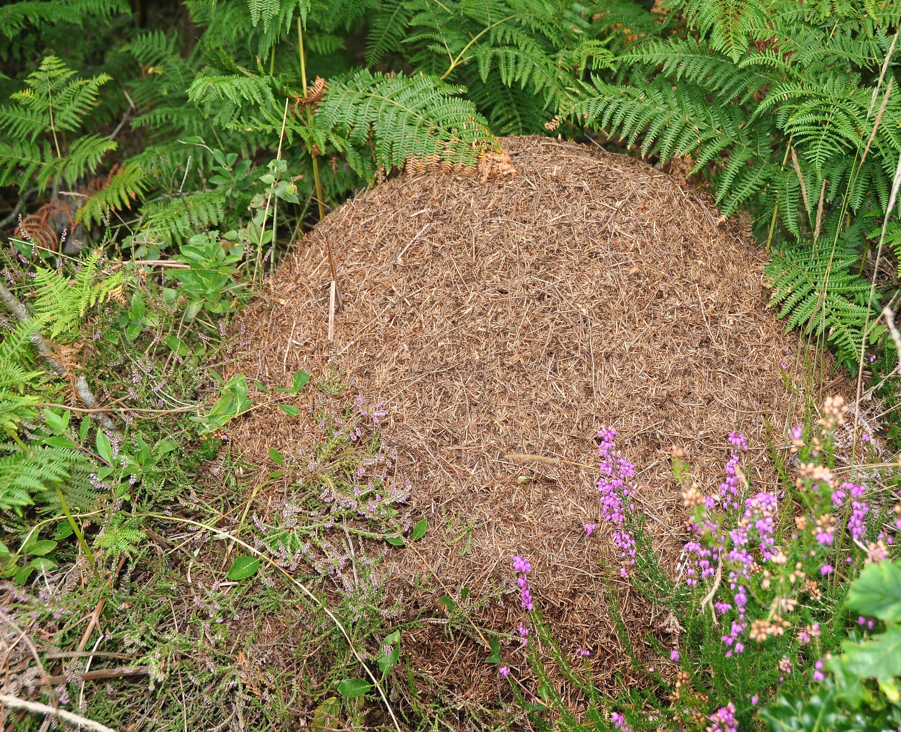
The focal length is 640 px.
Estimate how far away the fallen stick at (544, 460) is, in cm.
236.9
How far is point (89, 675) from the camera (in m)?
2.039
